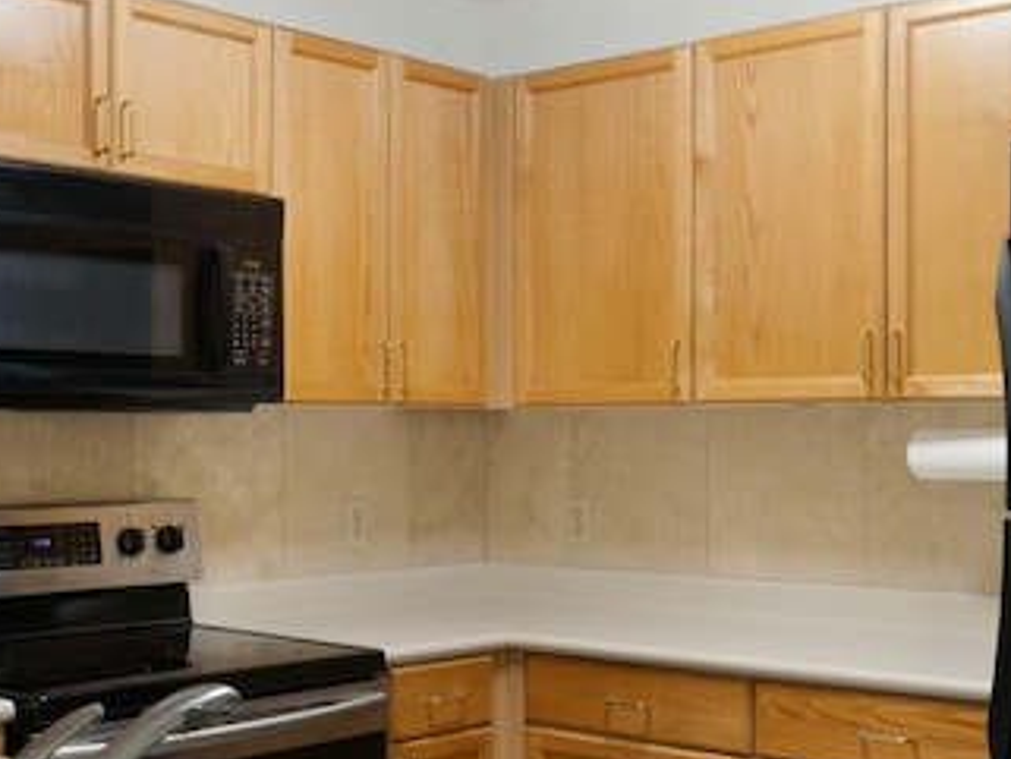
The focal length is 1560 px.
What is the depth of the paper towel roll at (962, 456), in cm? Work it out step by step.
Edge pixels: (905, 456), (1007, 457)
Actual size: about 18.6 cm
Apparent size = sqrt((1007 - 905)^2 + (457 - 456)^2) = 102 px
Depth = focal length * actual size / apparent size = 1560 * 18.6 / 102 = 284.5 cm
